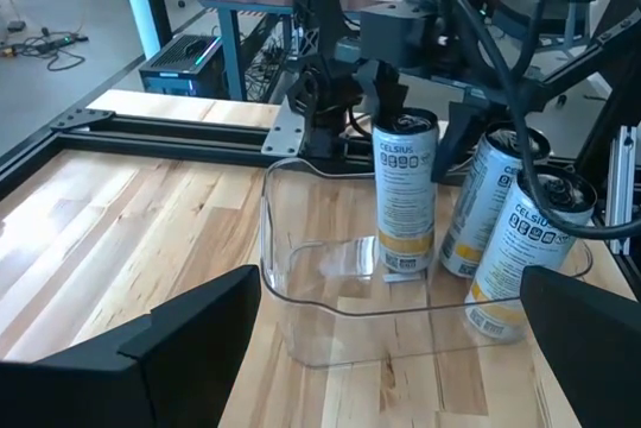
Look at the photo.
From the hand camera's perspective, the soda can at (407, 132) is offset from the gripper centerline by 1.5cm up.
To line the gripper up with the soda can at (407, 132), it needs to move 2.5cm right.
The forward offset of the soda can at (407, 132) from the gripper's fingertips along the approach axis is 20.6cm.
